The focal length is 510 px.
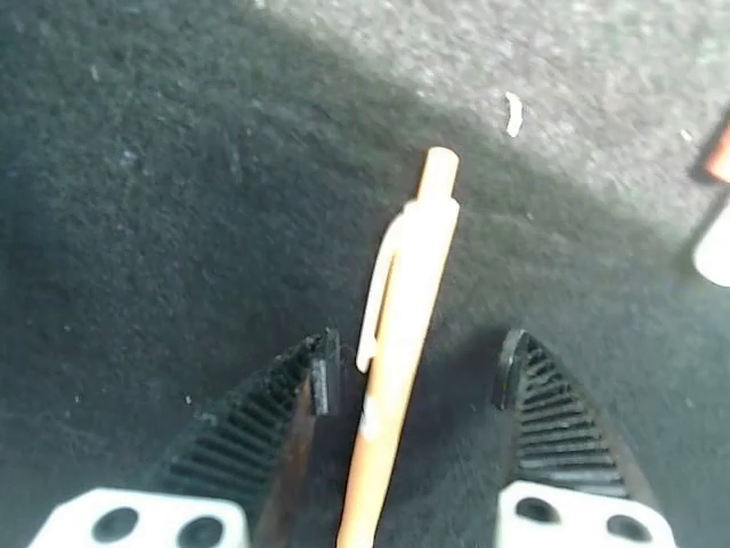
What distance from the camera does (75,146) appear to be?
112 millimetres

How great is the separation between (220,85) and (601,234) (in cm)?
9.0

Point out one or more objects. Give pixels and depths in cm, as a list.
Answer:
- orange plastic pen [399,331]: 12.5 cm

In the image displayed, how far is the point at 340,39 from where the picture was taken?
0.10 m

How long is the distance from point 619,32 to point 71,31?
0.11 metres

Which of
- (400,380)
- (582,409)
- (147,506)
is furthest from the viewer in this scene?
(400,380)

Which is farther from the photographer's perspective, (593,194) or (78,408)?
(78,408)

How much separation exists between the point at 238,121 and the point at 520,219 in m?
0.07

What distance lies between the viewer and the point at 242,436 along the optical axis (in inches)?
3.73

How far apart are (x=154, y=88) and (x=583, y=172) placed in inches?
3.64

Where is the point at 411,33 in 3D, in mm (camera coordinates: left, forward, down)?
(-7, 101, -47)

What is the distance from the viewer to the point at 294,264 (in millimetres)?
124

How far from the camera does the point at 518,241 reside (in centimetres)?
12.0

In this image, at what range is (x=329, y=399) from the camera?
119 millimetres

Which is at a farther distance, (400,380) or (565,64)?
(400,380)

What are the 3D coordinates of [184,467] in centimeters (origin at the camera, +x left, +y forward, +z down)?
(3.2, 8.7, 3.2)

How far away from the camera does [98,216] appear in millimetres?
120

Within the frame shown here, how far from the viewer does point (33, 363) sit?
13.9cm
